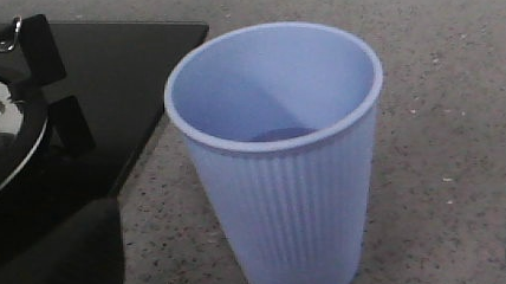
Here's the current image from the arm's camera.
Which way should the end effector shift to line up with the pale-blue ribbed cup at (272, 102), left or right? left
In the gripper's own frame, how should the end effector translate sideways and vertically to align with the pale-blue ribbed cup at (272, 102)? left by 2.1 centimeters and down by 3.5 centimeters
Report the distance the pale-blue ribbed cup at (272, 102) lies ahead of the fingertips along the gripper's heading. about 15.1 centimeters
